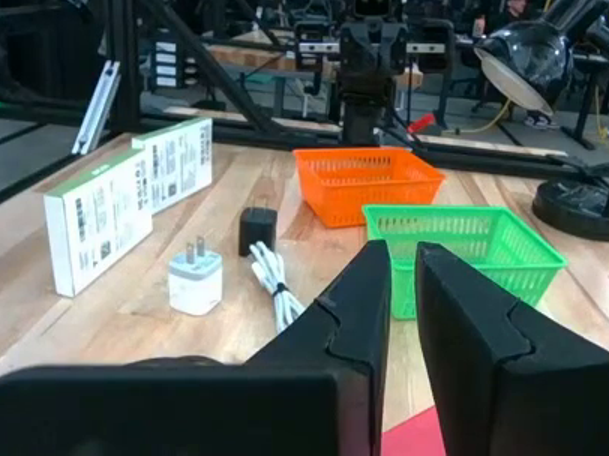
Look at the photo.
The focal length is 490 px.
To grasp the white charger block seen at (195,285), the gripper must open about 1.5 inches.
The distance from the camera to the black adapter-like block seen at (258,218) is 17.9 inches.
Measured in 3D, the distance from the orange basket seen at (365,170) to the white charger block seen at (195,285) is 12.5 inches.
